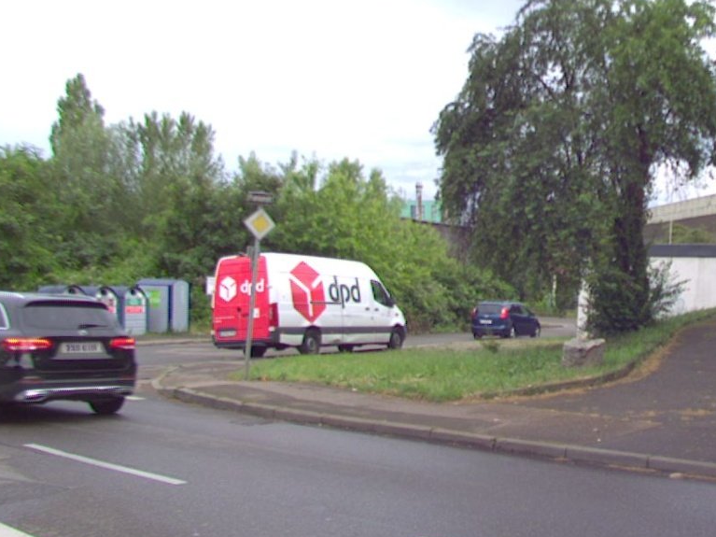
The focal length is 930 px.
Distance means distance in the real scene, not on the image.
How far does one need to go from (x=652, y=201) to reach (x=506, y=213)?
361 cm

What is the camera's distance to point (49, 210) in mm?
43766

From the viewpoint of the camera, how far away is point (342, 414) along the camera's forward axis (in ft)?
41.1

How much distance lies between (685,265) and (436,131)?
55.2 ft

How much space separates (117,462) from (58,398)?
202cm

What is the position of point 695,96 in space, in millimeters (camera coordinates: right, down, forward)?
(5763, -2889, 15277)

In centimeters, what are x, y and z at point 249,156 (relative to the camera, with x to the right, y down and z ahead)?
(-514, -541, 4850)

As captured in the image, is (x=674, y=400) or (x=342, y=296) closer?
(x=674, y=400)

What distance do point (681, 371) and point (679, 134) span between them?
5941mm

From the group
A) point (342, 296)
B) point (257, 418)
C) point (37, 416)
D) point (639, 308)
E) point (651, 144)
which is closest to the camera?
point (37, 416)

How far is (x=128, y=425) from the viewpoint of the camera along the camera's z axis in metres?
12.6

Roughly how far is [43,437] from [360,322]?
15.4 meters

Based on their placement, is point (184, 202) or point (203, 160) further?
point (203, 160)

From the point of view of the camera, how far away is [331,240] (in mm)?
38633

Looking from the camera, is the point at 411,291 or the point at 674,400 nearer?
the point at 674,400

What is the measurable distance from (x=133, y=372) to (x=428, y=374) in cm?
491

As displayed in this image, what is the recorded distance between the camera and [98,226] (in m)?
41.9

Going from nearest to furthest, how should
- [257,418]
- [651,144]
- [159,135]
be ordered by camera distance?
[257,418] < [651,144] < [159,135]

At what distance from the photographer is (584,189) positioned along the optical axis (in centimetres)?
1601

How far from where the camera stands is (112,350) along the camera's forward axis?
1189 centimetres

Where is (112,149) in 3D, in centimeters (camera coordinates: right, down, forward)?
(-1121, -542, 4731)

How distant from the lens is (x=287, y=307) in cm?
2381

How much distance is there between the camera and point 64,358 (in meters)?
11.5
